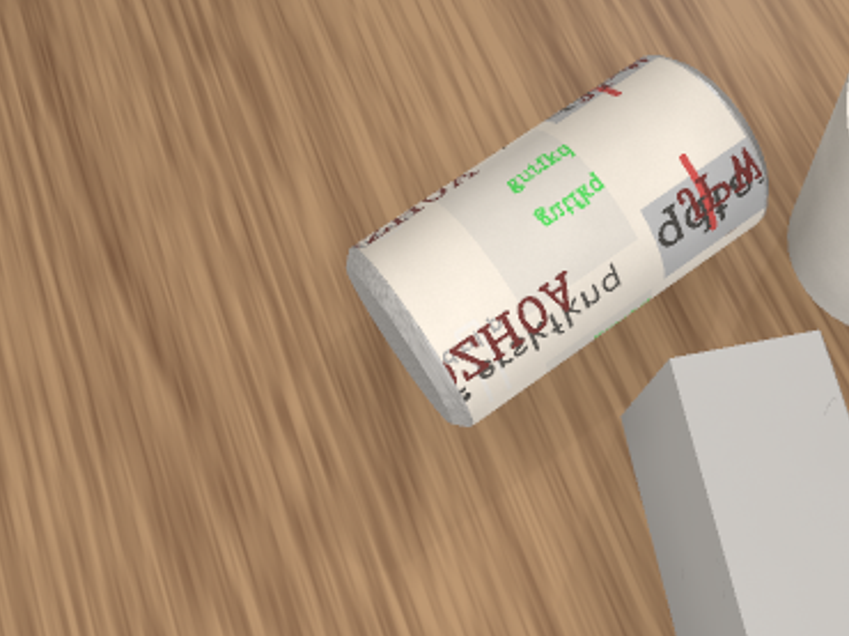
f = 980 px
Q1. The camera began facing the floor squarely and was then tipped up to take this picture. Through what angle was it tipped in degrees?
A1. 16 deg

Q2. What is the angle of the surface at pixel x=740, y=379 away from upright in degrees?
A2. 90 deg

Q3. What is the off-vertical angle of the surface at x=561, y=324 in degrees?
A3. 34 deg

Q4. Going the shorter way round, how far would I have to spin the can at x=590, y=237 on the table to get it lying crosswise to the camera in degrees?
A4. 35 deg

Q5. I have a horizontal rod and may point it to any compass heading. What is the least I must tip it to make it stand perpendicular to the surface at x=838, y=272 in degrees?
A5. 8 deg

